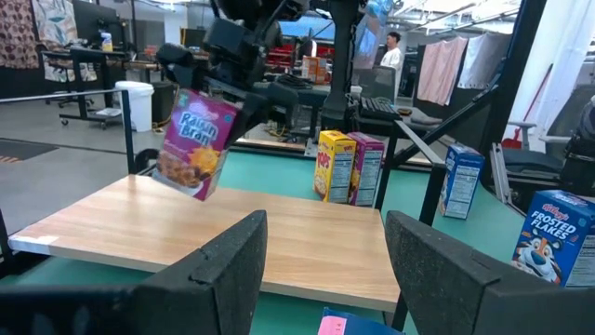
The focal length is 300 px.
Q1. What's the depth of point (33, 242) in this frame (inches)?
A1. Roughly 12.1 in from the viewpoint.

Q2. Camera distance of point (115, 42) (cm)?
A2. Approximately 326.0 cm.

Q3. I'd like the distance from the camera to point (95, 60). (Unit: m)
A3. 2.969 m.

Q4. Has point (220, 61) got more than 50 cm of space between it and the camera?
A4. No

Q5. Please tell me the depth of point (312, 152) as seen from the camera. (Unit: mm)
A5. The depth is 776 mm.

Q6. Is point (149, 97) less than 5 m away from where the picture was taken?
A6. Yes

